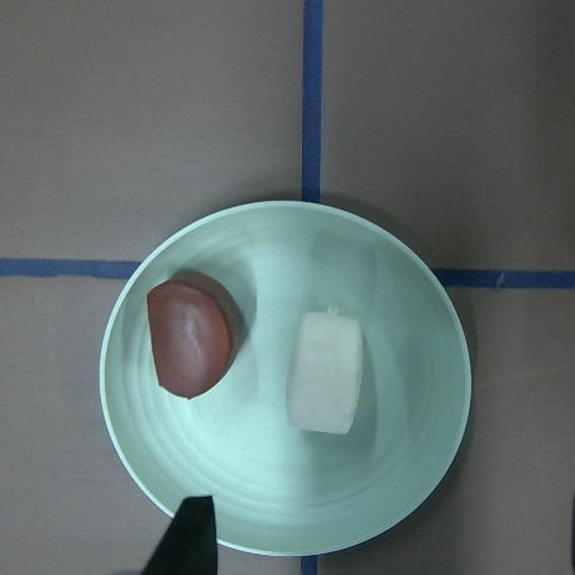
Moving the glossy reddish-brown rounded bun at 196,322 the least distance sideways to touch a side border, which border, right or left, would it touch?
Answer:
left
Should a planner that only sees the left half of the picture be able to grasp the glossy reddish-brown rounded bun at 196,322?
Answer:
yes
